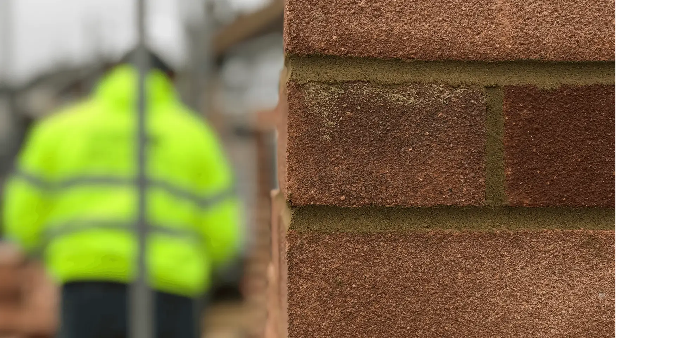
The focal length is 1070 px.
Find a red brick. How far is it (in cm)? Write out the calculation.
Location: (385, 144)
Edge pixels: (288, 144), (484, 145)
Apparent span = √((484 − 288)² + (145 − 144)²) = 196 px
Real span ≈ 10.3 cm
Distance = focal length × real span / apparent span = 1070 × 10.3 / 196 = 56.2 cm
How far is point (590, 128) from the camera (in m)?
0.566
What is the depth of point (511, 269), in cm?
56.5
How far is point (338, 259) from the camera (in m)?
0.560
